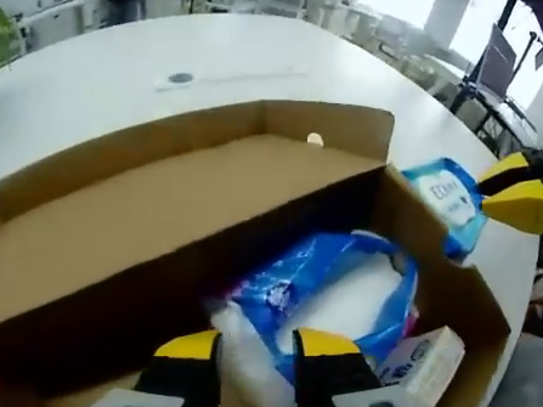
**Question:** Give the 3D distance separating the point at column 157, row 276 and the point at column 258, row 117.
**Answer:** 0.210 m

**Question:** Tell me the distance between the camera and the point at column 258, row 117.
**Answer:** 0.264 m

**Question:** Give me the range from the camera to the point at column 157, row 276.
**Answer:** 0.098 m

